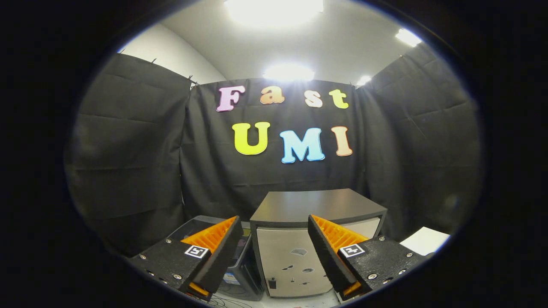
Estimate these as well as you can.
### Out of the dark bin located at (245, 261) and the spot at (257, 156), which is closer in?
It looks like the dark bin located at (245, 261) is nearer.

